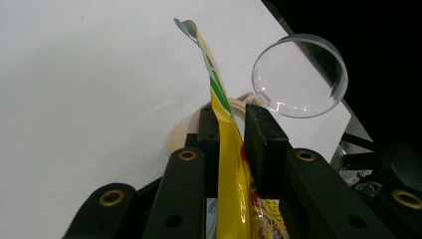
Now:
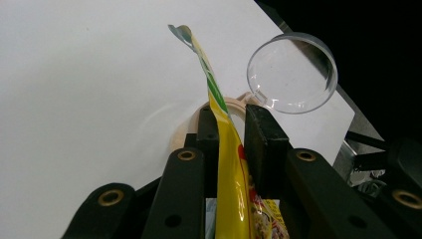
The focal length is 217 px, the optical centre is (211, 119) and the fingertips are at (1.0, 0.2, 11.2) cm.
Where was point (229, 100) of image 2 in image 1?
[232, 101]
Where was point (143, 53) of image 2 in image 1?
[142, 45]
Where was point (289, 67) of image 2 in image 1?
[295, 70]
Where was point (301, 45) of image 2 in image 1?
[310, 48]
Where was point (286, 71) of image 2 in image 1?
[292, 74]
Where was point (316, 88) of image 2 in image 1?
[322, 93]
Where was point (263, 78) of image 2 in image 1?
[268, 80]
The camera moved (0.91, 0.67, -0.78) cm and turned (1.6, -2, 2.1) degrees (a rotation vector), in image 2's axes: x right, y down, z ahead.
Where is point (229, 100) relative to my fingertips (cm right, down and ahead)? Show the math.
Match in image 1: (232, 101)
Lens distortion: small
Without the rotation = (232, 101) rotated by (-1.6, 2, -2.1) degrees = (239, 106)
Shift in x = 239 - 229 = 10 px
Pixels from centre = 239 - 211 = 28 px
Depth = (focal length * move right - pixels from centre * move ahead) / shift = (217 * 0.91 - 28 * (-0.78)) / 10 = (197.47 - (-21.84)) / 10 = 219.31 / 10 = 21.9 cm
Right of the camera = (x - centre x) * depth / focal length = (229 - 211) * 21.9 / 217 = 1.8 cm
Down from the camera = (y - centre y) * depth / focal length = (100 - 119) * 21.9 / 217 = -1.9 cm
From the fingertips = (right, down, depth) - fingertips = (1.8, -1.9, 21.9) - (1.0, 0.2, 11.2) = (0.8, -2.1, 10.7) cm
Would the fingertips close on that exact spot? no
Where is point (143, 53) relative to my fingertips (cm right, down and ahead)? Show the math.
Match in image 1: (142, 45)
Lens distortion: small
Without the rotation = (142, 45) rotated by (-1.6, 2, -2.1) degrees = (148, 55)
Shift in x = 148 - 143 = 5 px, too small to triangulate
Depth ≈ 30.6 cm
Right of the camera = (x - centre x) * depth / focal length = (143 - 211) * 30.6 / 217 = -9.6 cm
Down from the camera = (y - centre y) * depth / focal length = (53 - 119) * 30.6 / 217 = -9.3 cm
From the fingertips = (right, down, depth) - fingertips = (-9.6, -9.3, 30.6) - (1.0, 0.2, 11.2) = (-10.6, -9.5, 19.4) cm
Would the fingertips close on that exact spot? no
